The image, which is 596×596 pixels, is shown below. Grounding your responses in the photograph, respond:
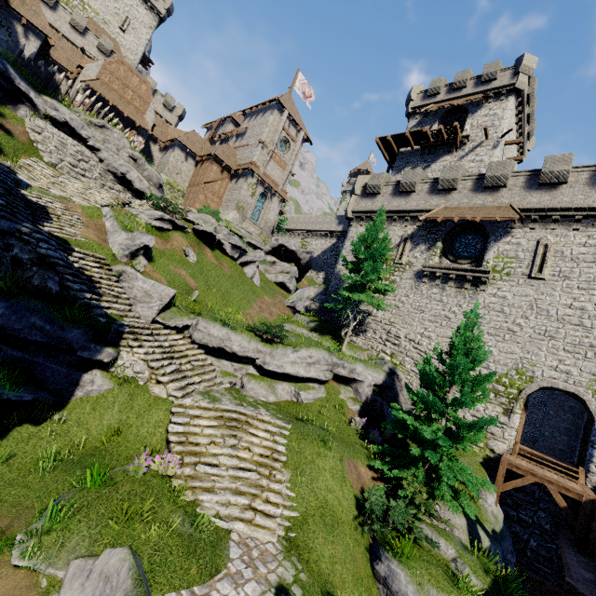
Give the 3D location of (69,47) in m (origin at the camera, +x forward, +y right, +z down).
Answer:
(28.16, -21.60, -23.71)

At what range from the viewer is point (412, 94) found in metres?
33.4

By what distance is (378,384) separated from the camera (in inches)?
619

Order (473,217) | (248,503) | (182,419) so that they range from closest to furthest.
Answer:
(248,503)
(182,419)
(473,217)

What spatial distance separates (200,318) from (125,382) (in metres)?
4.78

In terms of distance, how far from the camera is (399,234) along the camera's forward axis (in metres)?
23.8

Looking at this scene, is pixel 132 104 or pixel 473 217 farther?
pixel 132 104

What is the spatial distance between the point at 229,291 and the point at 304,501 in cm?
1444

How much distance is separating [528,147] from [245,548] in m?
45.5

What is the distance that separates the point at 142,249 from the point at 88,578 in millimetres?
13412

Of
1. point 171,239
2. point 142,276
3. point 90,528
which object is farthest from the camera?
point 171,239

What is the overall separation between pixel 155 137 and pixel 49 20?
59.6 feet

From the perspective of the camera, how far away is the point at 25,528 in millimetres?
5684

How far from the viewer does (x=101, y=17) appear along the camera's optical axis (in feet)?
137

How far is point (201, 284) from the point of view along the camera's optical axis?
61.5ft

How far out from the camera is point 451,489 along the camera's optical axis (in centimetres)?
1048

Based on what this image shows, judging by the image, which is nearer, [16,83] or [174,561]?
[174,561]

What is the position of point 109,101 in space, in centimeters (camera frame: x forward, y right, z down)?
(2733, -1729, -1806)

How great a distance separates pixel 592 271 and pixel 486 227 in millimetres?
6044

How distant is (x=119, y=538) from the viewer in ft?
19.5

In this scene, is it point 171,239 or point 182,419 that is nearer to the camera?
point 182,419

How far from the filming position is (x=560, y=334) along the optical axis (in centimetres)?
1612

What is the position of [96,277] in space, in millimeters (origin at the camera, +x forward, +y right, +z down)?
(12211, -8261, -859)
